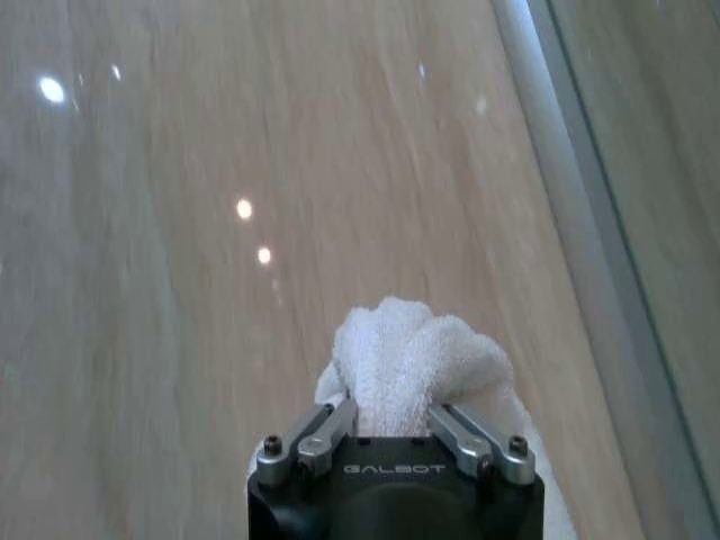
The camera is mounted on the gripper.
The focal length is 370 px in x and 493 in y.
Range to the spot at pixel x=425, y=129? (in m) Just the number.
0.324

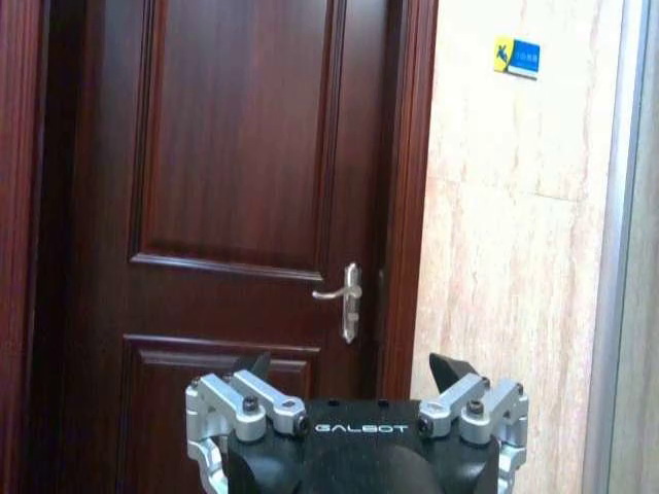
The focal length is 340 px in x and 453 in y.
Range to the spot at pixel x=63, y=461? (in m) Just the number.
0.704

